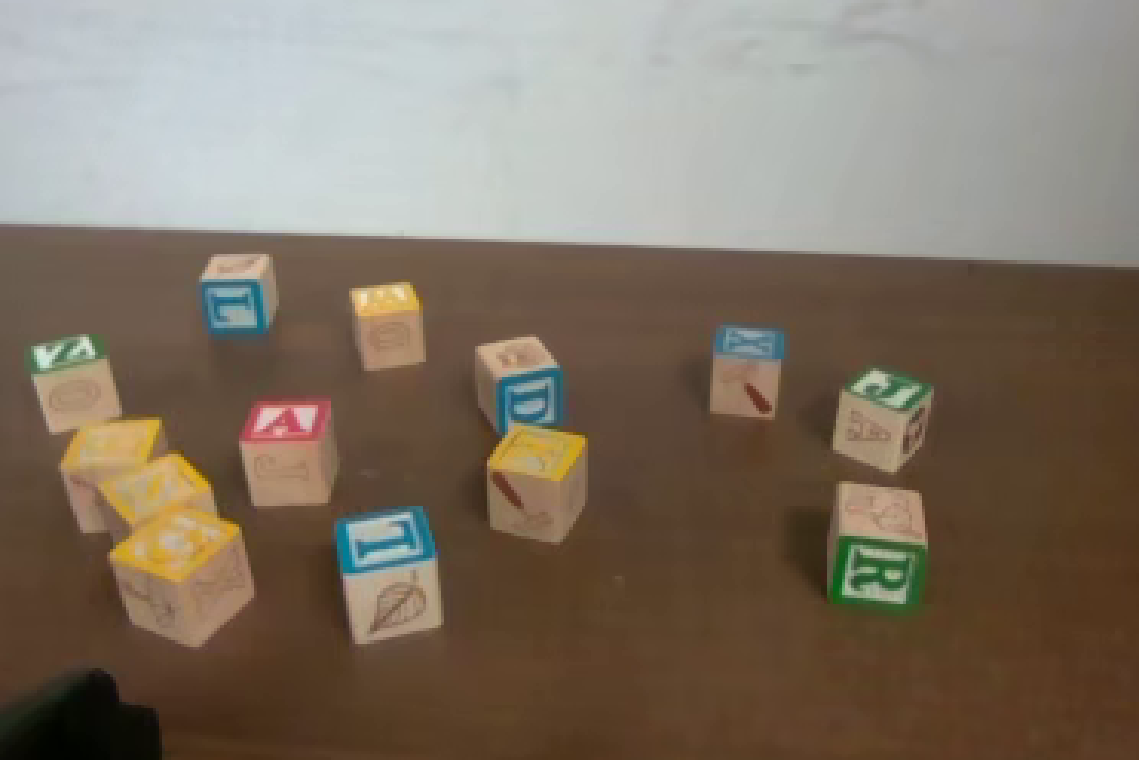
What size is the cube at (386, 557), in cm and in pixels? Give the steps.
Real span: about 4.1 cm
Edges: (379, 514), (401, 635)
Apparent span = sqrt((401 - 379)^2 + (635 - 514)^2) = 123 px
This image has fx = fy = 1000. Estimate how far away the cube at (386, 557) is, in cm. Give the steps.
Depth = focal length * real span / apparent span = 1000 * 4.1 / 123 = 33.3 cm
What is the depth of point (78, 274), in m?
0.575
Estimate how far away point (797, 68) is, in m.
0.564
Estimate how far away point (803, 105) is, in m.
0.575
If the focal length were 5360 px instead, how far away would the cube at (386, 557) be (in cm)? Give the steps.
Depth = focal length * real span / apparent span = 5360 * 4.1 / 123 = 178.7 cm
